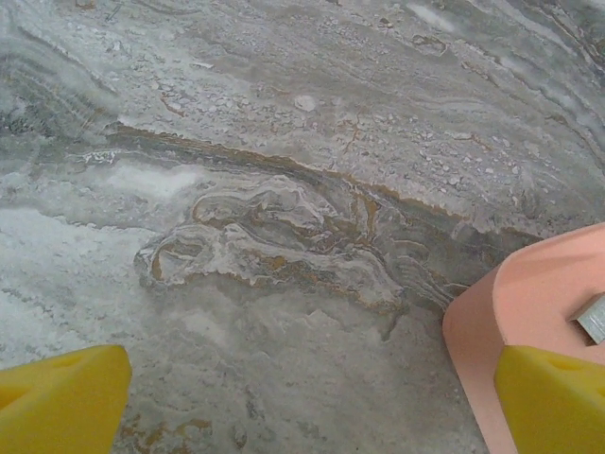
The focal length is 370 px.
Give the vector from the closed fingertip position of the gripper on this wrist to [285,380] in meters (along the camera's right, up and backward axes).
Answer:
(-0.009, -0.020, -0.039)

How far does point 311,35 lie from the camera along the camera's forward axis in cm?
20.4

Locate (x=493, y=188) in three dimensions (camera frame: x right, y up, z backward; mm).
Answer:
(93, 19, -184)

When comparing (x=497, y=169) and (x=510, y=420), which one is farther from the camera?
(x=497, y=169)

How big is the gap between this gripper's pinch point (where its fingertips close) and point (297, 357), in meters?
0.045

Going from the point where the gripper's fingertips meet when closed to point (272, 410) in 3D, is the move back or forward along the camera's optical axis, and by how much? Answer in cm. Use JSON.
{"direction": "forward", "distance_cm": 3.4}

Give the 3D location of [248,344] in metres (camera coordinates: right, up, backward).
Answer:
(-0.021, -0.043, -0.135)

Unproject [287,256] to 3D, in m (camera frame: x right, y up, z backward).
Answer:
(-0.008, -0.012, -0.151)

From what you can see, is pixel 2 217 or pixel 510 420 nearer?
pixel 510 420

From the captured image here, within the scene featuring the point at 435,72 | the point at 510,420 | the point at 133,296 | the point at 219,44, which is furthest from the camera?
the point at 435,72

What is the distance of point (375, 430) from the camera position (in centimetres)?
13.1

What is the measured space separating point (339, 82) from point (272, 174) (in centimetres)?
6.8

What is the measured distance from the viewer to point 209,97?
0.575 ft

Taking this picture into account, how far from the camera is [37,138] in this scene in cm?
15.1

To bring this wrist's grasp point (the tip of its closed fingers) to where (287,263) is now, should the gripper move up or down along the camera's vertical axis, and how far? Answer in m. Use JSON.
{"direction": "up", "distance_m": 0.021}

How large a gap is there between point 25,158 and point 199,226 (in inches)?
2.96

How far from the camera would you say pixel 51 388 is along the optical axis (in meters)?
0.068

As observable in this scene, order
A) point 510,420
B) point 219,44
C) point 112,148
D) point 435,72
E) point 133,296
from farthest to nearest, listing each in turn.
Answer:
1. point 435,72
2. point 219,44
3. point 112,148
4. point 133,296
5. point 510,420

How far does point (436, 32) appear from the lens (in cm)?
22.5

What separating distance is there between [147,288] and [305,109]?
110 mm

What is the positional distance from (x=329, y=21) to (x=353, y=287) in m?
0.155

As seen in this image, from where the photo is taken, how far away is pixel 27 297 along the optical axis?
0.419 ft

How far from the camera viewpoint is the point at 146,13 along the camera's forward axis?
189 millimetres

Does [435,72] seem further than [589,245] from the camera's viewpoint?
Yes

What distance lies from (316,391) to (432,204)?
0.321 ft

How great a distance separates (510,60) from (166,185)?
21.7 cm

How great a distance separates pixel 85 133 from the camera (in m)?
0.156
